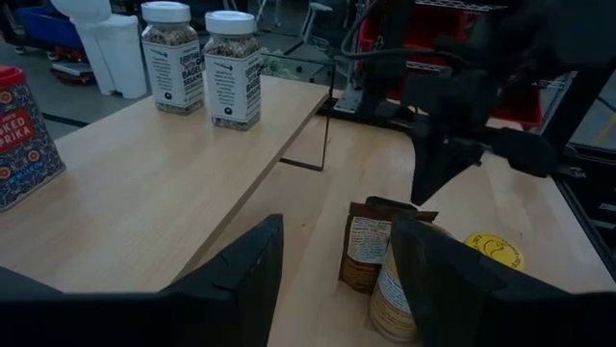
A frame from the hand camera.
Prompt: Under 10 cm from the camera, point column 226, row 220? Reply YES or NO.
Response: NO

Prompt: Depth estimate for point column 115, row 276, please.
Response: About 17.5 cm

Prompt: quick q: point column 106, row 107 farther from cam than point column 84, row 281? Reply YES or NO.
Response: YES

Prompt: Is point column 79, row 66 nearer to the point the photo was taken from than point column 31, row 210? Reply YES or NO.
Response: NO

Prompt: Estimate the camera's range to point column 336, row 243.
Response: About 40.9 cm

